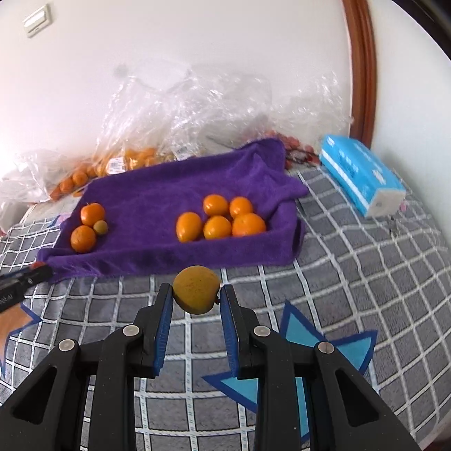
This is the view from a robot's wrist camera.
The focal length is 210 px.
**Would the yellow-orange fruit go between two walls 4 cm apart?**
Yes.

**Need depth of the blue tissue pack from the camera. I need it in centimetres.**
The camera is 22.4 cm from the blue tissue pack.

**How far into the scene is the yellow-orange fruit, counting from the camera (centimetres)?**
About 10.9 cm from the camera.

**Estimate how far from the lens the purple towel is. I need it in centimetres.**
About 38.0 cm.

